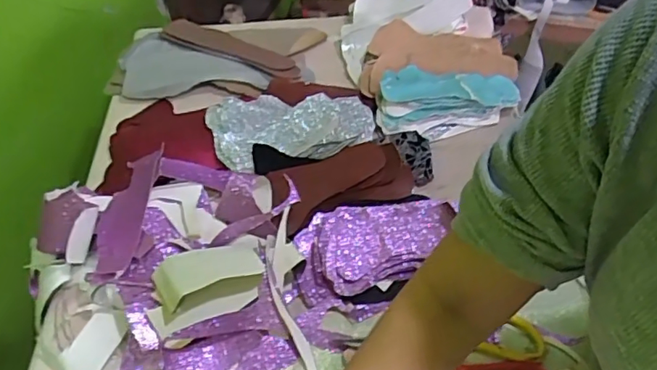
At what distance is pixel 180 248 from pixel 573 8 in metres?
1.004

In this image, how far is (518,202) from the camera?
32.6 centimetres

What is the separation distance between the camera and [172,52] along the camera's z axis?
87.3 centimetres

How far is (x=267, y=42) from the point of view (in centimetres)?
94.4

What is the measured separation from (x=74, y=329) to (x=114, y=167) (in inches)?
8.93

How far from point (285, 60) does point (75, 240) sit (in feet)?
1.430

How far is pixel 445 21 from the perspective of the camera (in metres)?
0.899

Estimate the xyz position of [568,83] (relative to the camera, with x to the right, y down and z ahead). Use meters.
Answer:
(0.130, -0.055, 0.298)

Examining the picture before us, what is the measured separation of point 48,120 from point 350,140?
0.817 meters

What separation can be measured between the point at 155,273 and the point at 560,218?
0.411 metres

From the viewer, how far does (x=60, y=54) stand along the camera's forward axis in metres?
1.115

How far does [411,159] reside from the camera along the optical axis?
0.743m

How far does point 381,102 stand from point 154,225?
0.362m

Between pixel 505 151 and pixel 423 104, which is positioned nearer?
pixel 505 151

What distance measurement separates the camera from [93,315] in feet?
1.940

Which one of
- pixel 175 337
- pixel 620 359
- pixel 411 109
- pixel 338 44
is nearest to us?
pixel 620 359

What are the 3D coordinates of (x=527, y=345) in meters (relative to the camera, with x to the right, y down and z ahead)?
(0.203, 0.164, 0.562)

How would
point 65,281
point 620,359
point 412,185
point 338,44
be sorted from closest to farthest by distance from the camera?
point 620,359 → point 65,281 → point 412,185 → point 338,44

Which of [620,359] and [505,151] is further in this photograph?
[505,151]

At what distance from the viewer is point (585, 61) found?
0.957ft

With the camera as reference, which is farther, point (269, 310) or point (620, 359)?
point (269, 310)

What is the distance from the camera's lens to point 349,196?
2.222ft

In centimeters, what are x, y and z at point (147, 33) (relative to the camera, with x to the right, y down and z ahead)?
(-30.7, -25.8, 93.5)
